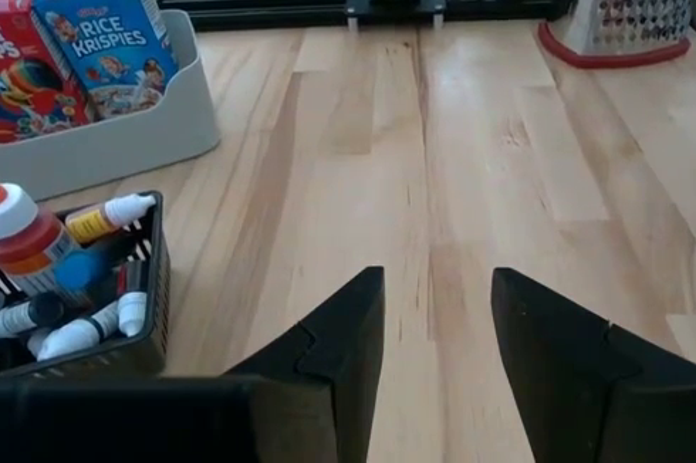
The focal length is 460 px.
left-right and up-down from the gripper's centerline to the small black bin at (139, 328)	14.3 cm left, 8.0 cm down
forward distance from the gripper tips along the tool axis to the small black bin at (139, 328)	10.2 cm
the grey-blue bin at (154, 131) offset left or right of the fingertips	20.6 cm left
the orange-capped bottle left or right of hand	left
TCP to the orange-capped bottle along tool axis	11.0 cm
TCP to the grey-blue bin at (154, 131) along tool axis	26.6 cm
